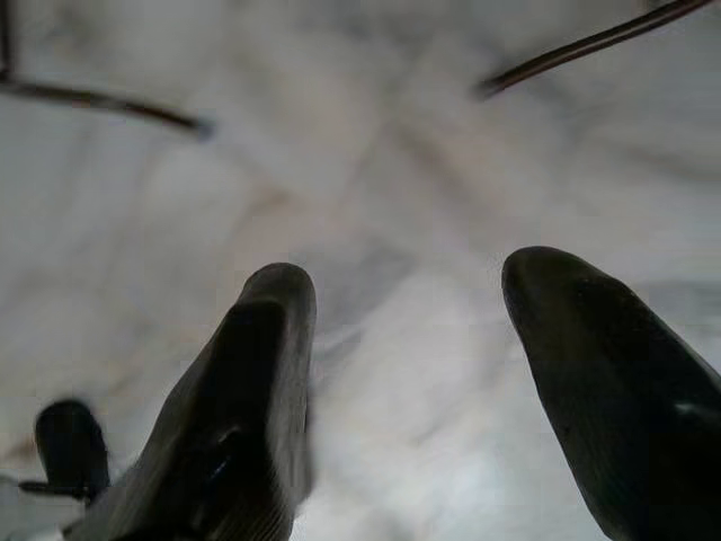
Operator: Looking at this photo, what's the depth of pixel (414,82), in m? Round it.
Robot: Approximately 0.78 metres.
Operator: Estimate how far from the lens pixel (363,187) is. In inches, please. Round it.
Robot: Looks like 27 inches.
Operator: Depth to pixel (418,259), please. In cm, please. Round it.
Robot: 65 centimetres.
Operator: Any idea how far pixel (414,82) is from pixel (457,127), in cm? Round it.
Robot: They're about 11 centimetres apart.
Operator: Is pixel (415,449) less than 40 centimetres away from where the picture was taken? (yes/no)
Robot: no
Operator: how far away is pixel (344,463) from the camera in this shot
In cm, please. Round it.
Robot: It's roughly 61 centimetres from the lens.
